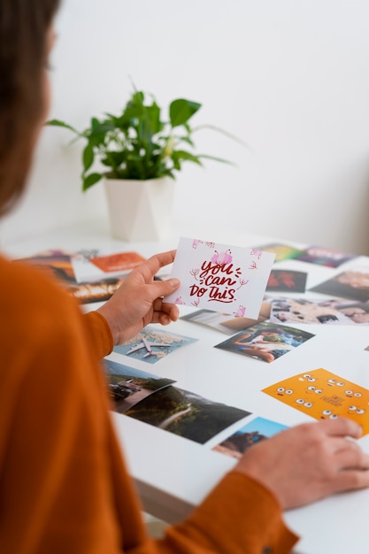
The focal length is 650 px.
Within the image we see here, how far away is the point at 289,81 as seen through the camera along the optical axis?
2463mm

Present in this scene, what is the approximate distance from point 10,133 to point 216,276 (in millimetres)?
669

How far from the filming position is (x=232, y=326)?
3.99 ft

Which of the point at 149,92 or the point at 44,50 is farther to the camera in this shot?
the point at 149,92

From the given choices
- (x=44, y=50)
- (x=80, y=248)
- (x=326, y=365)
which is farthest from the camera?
(x=80, y=248)

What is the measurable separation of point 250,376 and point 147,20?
53.3 inches

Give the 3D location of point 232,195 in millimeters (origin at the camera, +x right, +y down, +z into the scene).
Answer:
(178, -305, 2441)

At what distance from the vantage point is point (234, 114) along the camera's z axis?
92.1 inches

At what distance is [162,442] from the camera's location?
83 cm

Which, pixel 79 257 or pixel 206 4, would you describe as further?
pixel 206 4

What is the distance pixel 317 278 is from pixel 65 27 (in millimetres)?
950

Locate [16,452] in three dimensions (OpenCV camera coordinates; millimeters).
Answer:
(-120, 125, 466)

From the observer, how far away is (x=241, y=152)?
2.41 meters

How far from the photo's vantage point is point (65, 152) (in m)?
1.85

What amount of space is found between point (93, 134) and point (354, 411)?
1.05 m

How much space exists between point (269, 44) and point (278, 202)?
0.60 m

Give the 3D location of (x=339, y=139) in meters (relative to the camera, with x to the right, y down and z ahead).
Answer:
(0.63, -0.56, 2.67)

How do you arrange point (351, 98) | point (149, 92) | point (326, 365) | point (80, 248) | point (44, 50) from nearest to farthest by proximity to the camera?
point (44, 50), point (326, 365), point (80, 248), point (149, 92), point (351, 98)

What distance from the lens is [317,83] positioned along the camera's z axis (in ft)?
8.32

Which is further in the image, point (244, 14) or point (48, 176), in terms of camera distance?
point (244, 14)

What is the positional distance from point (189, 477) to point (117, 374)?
11.6 inches

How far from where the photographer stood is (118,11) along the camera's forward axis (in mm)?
1877

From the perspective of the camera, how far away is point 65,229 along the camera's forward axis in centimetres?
188
